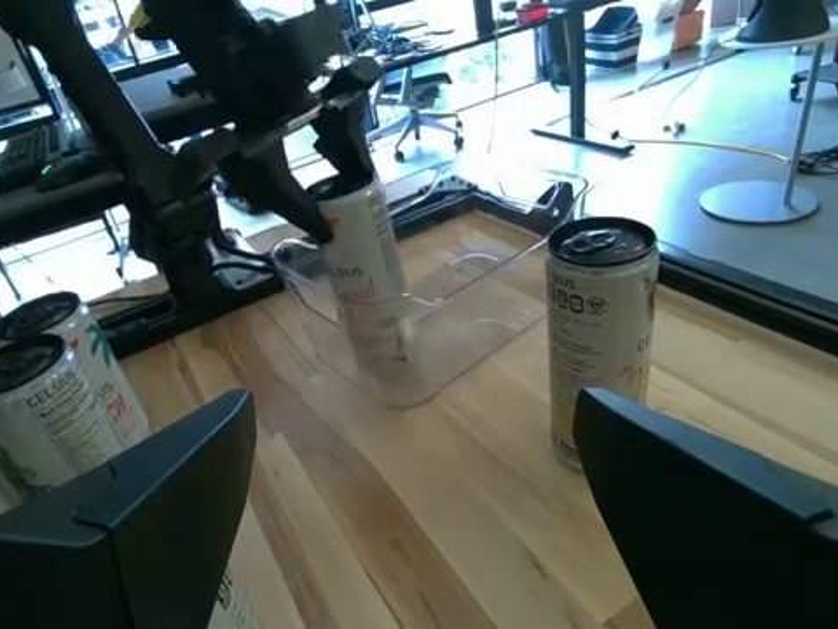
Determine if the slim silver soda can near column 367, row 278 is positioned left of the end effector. Yes
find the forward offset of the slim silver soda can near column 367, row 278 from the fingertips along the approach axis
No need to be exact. Roughly 12 in
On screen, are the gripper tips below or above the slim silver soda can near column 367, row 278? Below
